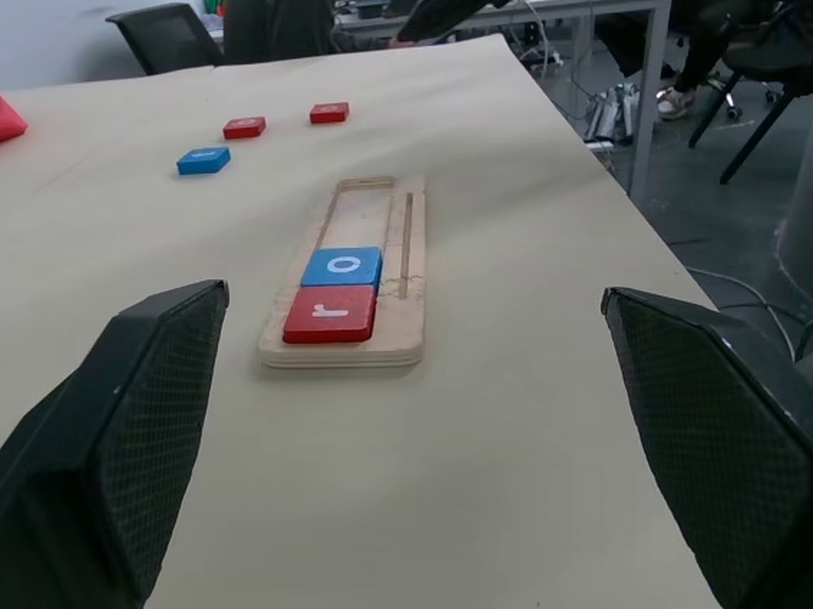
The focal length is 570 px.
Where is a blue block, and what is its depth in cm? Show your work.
Location: (333, 265)
Endpoints: (307, 265), (380, 267)
Size in pixels = sqrt((380 - 307)^2 + (267 - 265)^2) = 73 px
Real size ≈ 3.2 cm
Depth = focal length * real size / size in pixels = 570 * 3.2 / 73 = 25.0 cm
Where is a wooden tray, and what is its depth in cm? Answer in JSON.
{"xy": [373, 211], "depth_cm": 30.7}
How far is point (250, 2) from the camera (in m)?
1.00
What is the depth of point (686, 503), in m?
0.08
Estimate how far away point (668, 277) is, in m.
0.23
